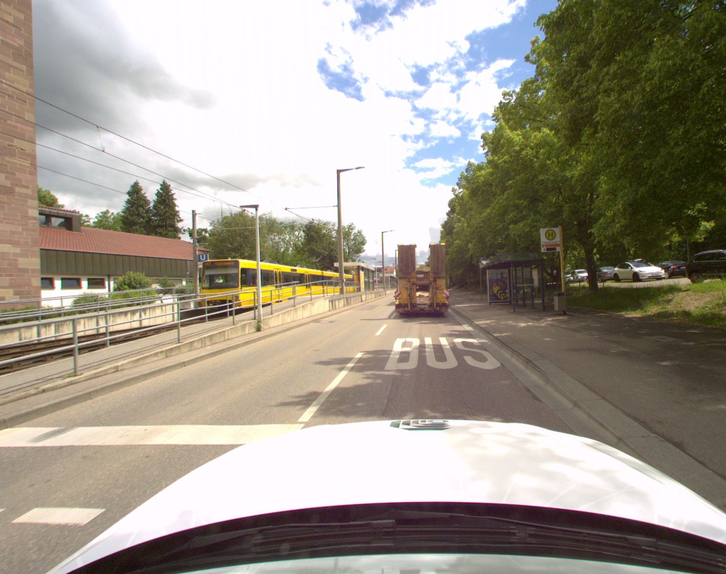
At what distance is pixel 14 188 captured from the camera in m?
22.4

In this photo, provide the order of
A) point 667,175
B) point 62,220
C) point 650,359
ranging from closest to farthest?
point 650,359
point 667,175
point 62,220

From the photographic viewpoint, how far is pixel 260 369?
23.5 ft

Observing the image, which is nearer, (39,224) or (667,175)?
(667,175)

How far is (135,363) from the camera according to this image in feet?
24.2

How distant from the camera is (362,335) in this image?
11449 millimetres

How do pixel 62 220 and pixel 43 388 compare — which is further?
pixel 62 220

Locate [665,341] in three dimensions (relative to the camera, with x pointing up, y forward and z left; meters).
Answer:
(-1.11, 6.58, -6.21)

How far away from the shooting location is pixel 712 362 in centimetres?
486

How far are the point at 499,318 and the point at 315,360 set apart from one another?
26.9ft

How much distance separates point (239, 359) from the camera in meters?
8.22

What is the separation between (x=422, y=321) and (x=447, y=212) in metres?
32.4

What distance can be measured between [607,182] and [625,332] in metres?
3.59

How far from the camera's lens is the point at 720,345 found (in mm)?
5816

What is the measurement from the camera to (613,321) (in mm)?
10028

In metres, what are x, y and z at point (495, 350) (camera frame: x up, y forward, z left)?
(-1.45, 8.04, -3.11)

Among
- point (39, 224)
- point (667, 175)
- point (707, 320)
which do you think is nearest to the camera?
point (667, 175)

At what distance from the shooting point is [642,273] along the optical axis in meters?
24.1

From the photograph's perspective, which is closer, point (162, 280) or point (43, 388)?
point (43, 388)

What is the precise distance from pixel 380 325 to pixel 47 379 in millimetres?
9517

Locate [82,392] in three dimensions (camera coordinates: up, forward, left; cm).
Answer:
(-145, 568, 383)

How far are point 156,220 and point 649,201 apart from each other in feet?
192

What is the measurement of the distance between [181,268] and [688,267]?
1521 inches
